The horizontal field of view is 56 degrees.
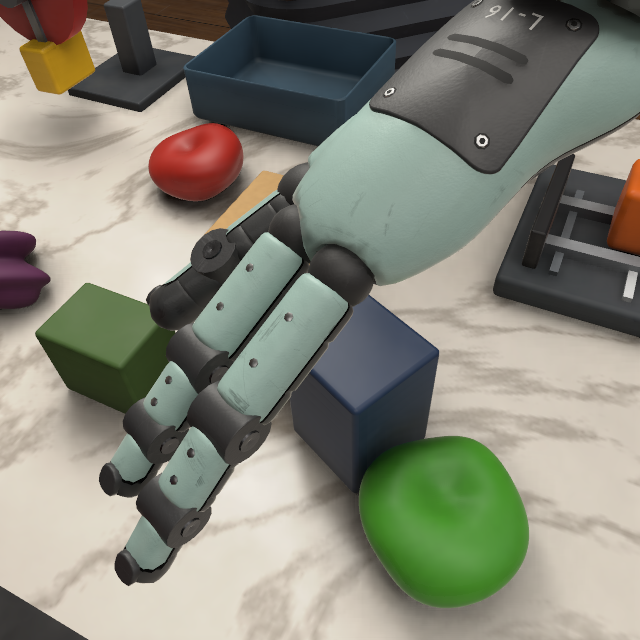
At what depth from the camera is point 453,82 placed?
4.95 inches

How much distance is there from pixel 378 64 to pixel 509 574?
1.596 feet

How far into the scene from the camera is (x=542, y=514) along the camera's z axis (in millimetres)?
340

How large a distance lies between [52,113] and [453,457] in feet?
1.925

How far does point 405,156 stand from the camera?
0.125m

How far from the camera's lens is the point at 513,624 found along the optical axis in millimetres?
303

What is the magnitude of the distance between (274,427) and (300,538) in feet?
0.244

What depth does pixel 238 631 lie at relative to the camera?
30.6cm

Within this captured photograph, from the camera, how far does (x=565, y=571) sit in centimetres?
31.9

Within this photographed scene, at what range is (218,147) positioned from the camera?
516mm

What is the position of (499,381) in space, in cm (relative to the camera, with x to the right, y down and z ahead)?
(12.0, 4.1, 40.2)

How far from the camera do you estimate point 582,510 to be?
341 millimetres

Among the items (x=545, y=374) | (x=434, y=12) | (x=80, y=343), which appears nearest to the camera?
(x=80, y=343)

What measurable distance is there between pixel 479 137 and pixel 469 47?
22 millimetres

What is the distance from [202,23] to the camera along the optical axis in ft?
10.409

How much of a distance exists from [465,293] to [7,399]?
1.095 ft

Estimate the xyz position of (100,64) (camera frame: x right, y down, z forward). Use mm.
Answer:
(-261, -304, 716)

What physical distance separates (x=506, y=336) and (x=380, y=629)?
215 millimetres

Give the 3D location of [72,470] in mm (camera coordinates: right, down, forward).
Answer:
(-152, 93, 371)

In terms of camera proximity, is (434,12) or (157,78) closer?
(157,78)

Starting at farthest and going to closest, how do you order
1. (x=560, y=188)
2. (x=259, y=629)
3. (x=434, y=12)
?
(x=434, y=12) → (x=560, y=188) → (x=259, y=629)

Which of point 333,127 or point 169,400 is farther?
point 333,127

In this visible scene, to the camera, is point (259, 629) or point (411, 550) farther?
point (259, 629)
